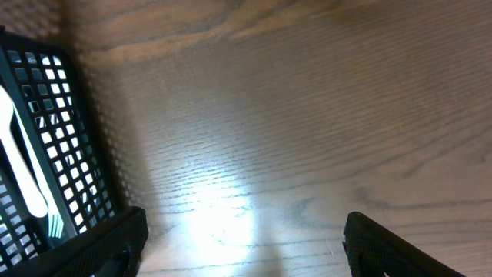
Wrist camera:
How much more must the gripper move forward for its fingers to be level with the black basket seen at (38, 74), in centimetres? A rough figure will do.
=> 13 cm
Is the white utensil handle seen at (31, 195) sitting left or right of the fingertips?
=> left
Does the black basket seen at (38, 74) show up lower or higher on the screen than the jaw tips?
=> higher
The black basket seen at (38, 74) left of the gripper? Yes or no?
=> yes
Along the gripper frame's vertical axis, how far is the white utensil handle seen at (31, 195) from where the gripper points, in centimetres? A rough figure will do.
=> down: 10 cm
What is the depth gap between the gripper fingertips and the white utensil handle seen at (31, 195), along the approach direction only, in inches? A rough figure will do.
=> 6 in
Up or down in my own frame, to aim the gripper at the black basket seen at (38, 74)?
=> up
